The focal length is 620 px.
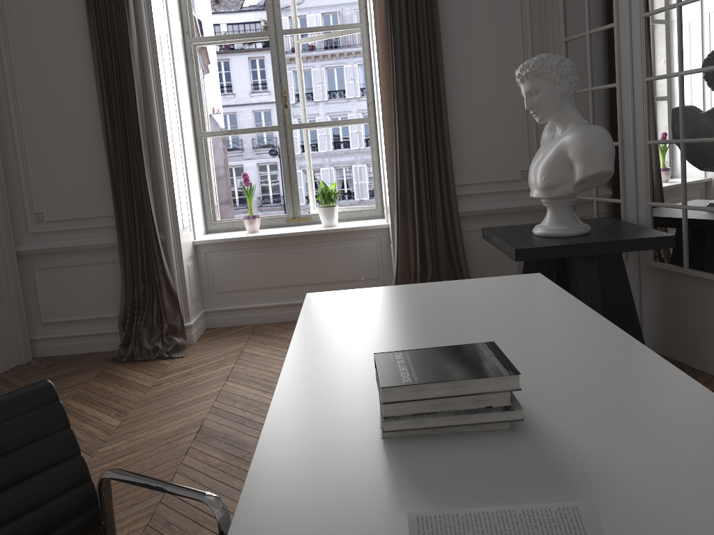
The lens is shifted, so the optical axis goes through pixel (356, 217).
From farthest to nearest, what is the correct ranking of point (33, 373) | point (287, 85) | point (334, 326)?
point (287, 85) → point (33, 373) → point (334, 326)

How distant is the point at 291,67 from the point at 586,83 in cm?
460

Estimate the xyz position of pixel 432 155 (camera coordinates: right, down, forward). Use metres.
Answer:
(0.50, -0.41, 4.10)

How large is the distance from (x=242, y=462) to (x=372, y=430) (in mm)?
1650

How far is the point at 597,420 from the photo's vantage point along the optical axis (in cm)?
114

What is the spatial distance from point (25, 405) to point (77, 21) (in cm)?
373

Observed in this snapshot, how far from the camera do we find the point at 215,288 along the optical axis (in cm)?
472

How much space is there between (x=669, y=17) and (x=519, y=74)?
792 mm

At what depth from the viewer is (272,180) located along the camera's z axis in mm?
7797

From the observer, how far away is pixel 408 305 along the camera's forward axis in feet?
6.76

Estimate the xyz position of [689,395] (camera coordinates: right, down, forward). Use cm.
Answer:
(66, 35, 121)

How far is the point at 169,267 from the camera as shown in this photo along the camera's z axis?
169 inches

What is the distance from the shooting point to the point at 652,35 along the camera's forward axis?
3.20 m

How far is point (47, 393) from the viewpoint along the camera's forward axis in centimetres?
110

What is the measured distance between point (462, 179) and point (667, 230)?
1411mm

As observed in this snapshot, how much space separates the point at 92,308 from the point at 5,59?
180 centimetres

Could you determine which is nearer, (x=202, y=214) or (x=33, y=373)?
(x=33, y=373)

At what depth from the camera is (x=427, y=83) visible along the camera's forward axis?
160 inches

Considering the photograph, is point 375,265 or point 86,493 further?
point 375,265

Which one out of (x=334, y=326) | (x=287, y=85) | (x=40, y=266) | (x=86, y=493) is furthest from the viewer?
(x=287, y=85)

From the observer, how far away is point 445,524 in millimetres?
732

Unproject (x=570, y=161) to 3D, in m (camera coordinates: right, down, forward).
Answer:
(1.03, -0.27, 2.96)

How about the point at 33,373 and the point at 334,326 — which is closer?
the point at 334,326
